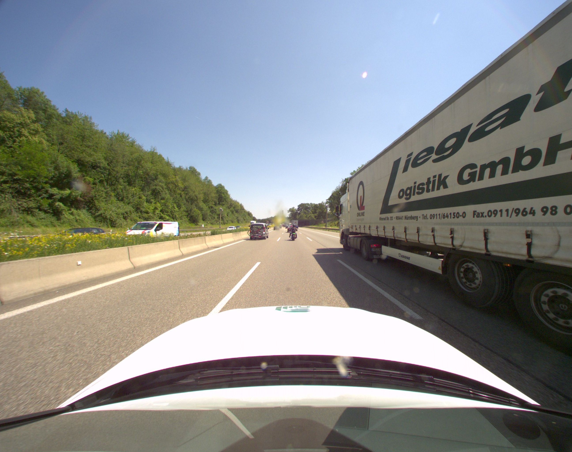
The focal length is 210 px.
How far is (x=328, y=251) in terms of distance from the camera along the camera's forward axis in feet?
39.8

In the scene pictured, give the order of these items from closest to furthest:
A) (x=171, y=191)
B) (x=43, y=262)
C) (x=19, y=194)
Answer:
1. (x=43, y=262)
2. (x=19, y=194)
3. (x=171, y=191)

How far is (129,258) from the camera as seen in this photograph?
7819 millimetres

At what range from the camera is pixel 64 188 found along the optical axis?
108 feet

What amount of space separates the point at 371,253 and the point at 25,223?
40027mm

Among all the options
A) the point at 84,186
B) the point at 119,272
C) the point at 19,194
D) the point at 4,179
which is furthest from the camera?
the point at 84,186

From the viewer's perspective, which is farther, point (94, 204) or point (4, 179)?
point (94, 204)

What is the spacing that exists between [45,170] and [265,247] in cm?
3521

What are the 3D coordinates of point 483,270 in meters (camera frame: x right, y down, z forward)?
(3.25, 0.75, 3.60)

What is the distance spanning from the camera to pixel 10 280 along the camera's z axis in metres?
4.48

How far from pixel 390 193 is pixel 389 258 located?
268 cm

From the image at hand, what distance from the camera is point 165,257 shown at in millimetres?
9799

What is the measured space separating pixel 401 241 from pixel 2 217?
40587mm

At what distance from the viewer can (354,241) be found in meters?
10.9

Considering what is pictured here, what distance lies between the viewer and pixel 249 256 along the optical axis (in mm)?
10664

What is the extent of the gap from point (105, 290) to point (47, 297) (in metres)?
1.05

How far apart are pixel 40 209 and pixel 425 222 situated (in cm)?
4572

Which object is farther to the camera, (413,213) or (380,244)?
(380,244)

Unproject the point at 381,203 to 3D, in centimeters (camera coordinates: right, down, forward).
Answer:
(317, -72, 742)

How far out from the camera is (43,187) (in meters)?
31.1

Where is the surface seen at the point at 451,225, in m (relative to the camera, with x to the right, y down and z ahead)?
(3.14, 0.00, 4.15)

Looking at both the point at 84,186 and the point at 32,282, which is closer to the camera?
the point at 32,282

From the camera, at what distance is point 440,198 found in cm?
448
